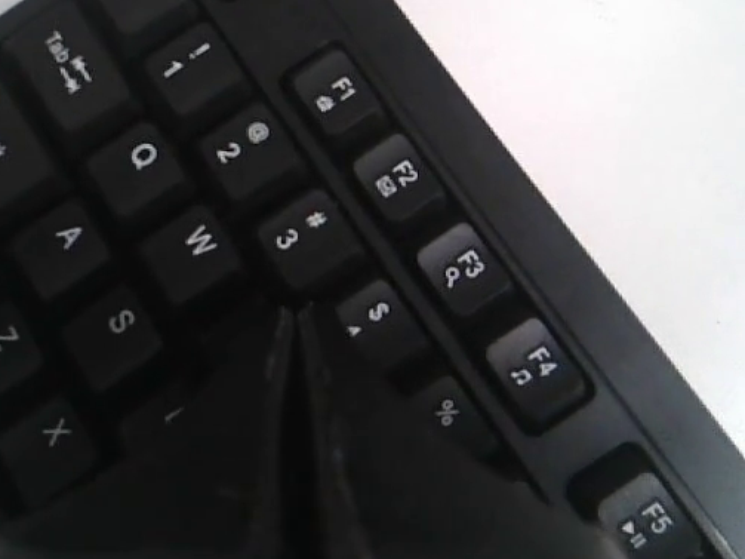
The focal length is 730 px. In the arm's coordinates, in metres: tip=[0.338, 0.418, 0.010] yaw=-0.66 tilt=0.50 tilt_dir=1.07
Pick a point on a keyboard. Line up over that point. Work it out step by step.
Keyboard: at (208, 134)
Spot straight below the gripper: (295, 393)
Offset right in the picture ≈ -0.018 m
Offset up in the picture ≈ 0.046 m
Picture right, in the arm's axes = (cos(yaw), sin(yaw)) = (cos(-0.66), sin(-0.66)) = (0.790, -0.613)
Picture up, in the arm's axes = (-sin(yaw), cos(yaw)) = (0.613, 0.790)
Move = offset right × picture right + offset up × picture up = -0.018 × (0.790, -0.613) + 0.046 × (0.613, 0.790) = (0.014, 0.047) m
Goal = tip + move = (0.338, 0.418) + (0.014, 0.047) = (0.352, 0.465) m
Length of the move = √(0.014² + 0.047²) = 0.049 m
Lined up already (within 0.02 m)? 0.049 ≥ 0.02, so no
